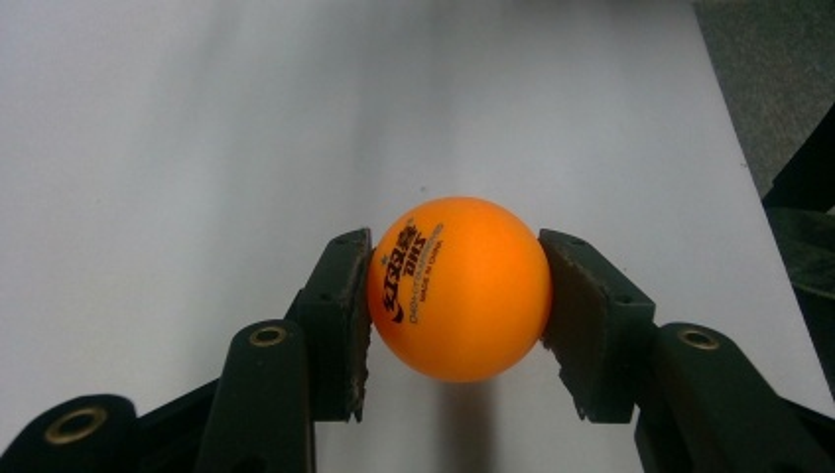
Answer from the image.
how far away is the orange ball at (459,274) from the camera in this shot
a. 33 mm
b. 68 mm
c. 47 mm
b.
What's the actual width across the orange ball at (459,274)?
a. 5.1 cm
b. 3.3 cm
b.
